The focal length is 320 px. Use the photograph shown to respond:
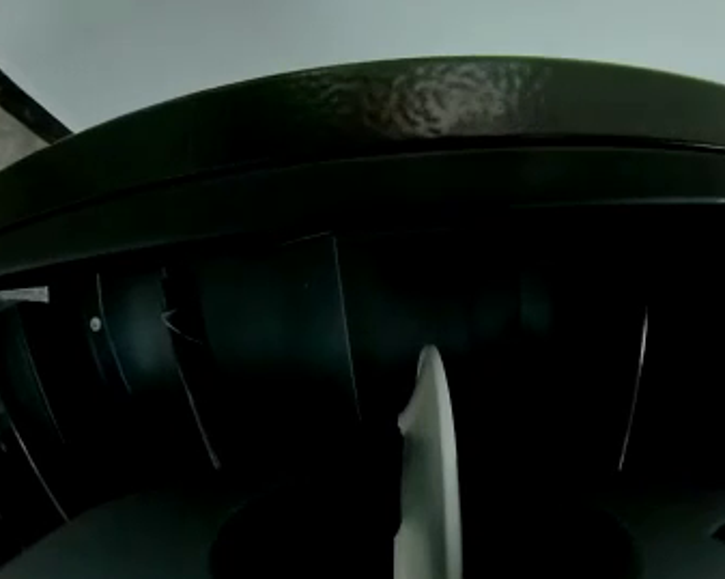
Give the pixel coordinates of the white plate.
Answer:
(422,541)

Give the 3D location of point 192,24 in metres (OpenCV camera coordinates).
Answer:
(-0.238, -0.340, 0.334)

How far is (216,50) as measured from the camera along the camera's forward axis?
14.88 inches

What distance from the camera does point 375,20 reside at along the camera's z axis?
0.353 metres

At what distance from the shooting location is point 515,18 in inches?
12.81

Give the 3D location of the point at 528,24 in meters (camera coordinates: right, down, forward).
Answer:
(0.221, -0.372, 0.332)

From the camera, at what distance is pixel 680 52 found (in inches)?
11.82

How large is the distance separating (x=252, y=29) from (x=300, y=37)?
2.59 inches

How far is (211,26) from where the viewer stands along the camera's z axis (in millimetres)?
345

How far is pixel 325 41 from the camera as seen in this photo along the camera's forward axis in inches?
15.19

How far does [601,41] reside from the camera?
0.331 metres

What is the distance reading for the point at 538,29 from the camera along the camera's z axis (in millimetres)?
336

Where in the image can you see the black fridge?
[427, 315]
